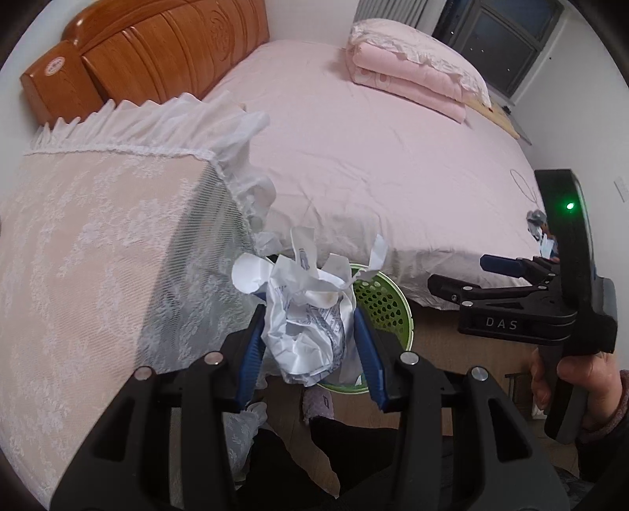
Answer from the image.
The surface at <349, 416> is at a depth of 84 centimetres.
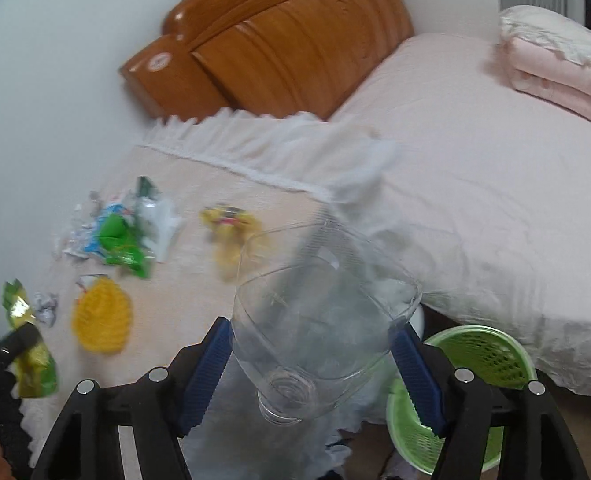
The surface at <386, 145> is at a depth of 24 centimetres.
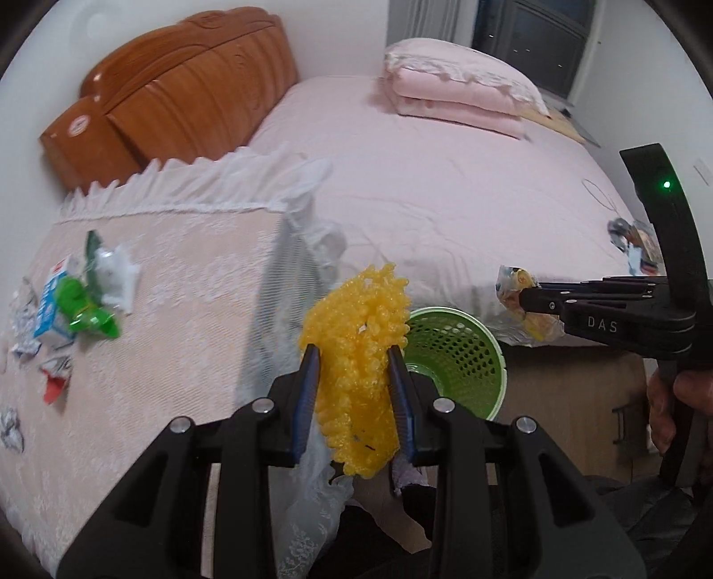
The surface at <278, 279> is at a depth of 25 centimetres.
